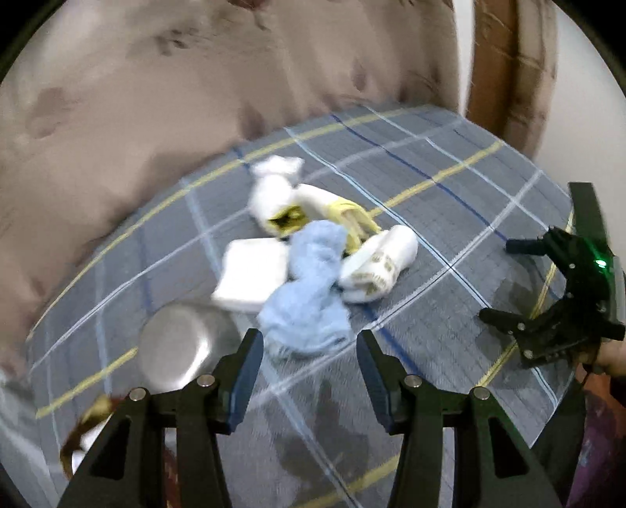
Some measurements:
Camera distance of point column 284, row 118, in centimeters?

38.1

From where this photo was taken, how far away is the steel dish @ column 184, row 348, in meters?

0.171

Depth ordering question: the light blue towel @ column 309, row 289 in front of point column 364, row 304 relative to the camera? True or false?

True

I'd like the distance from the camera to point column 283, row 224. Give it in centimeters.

24.8

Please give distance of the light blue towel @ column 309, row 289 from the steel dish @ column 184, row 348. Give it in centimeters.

11.4

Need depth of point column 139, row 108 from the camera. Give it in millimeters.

225

